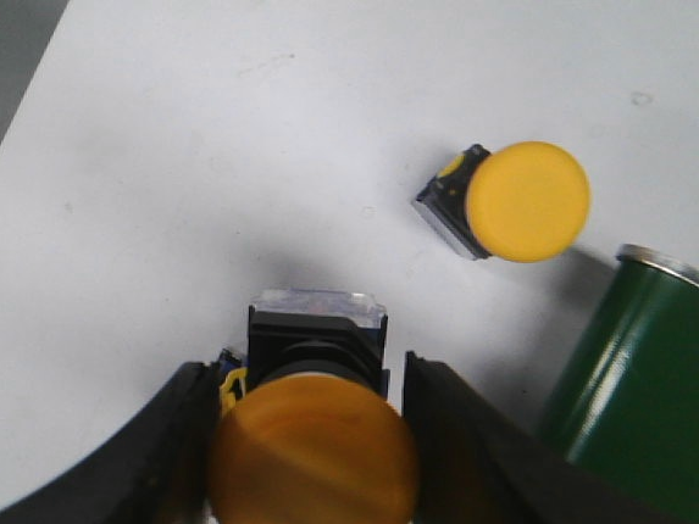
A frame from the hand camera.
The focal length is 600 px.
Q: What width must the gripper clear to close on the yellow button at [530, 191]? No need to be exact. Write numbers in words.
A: four centimetres
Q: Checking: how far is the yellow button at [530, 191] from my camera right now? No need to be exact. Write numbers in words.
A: nineteen centimetres
